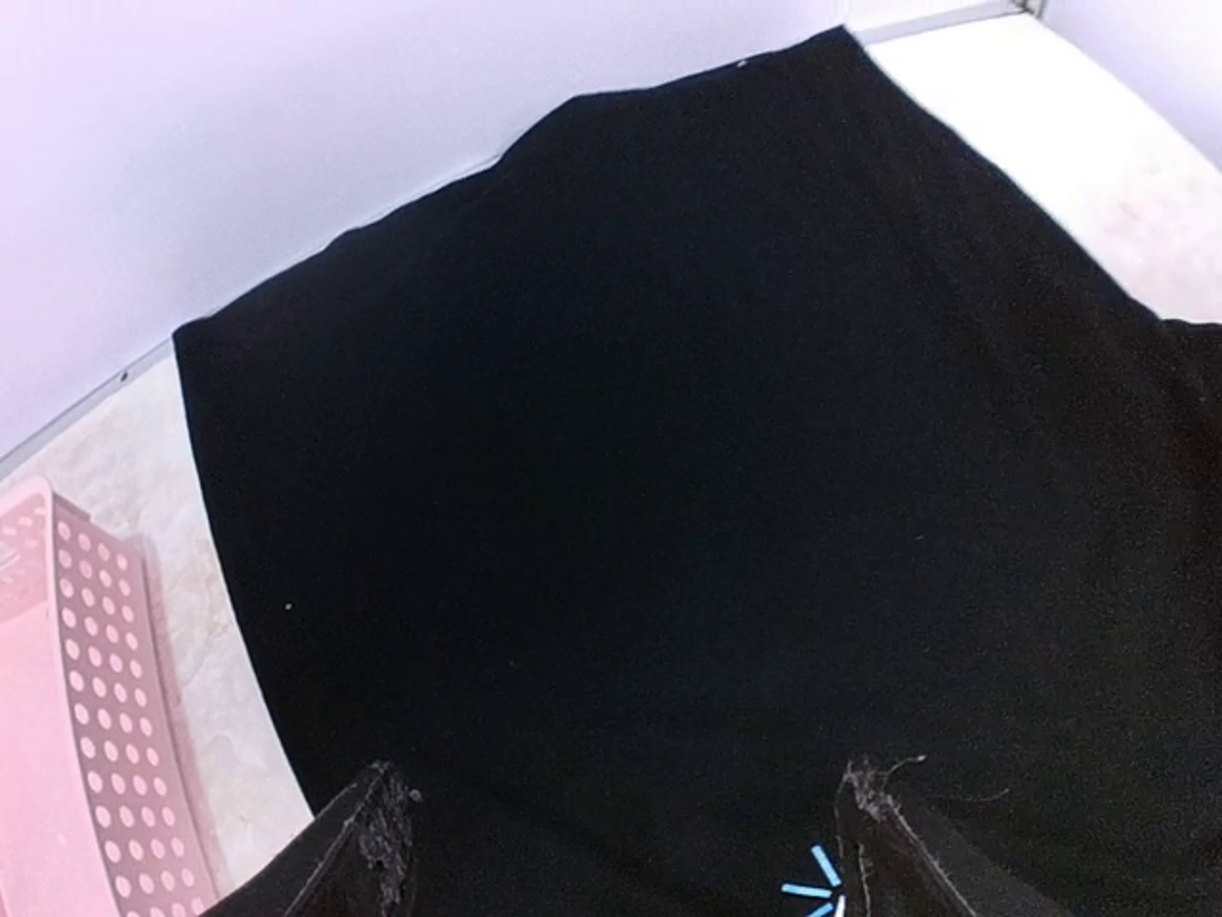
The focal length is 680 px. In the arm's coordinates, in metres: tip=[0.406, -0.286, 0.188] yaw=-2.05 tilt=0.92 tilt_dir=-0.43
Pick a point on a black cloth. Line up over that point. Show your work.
Black cloth: at (718, 453)
Spot straight below the gripper: (653, 780)
Offset right in the picture: about 0.036 m
Offset up in the picture: about 0.141 m
Picture right, in the arm's axes = (cos(yaw), sin(yaw)) = (cos(-2.05), sin(-2.05)) = (-0.461, -0.887)
Picture up, in the arm's axes = (-sin(yaw), cos(yaw)) = (0.887, -0.461)
Move = offset right * picture right + offset up * picture up = 0.036 * (-0.461, -0.887) + 0.141 * (0.887, -0.461) = (0.108, -0.097) m
Goal = tip + move = (0.406, -0.286) + (0.108, -0.097) = (0.514, -0.383) m
Distance to move = sqrt(0.108^2 + (-0.097)^2) = 0.145 m
Already lined up (within 0.02 m)? 0.145 >= 0.02, so no
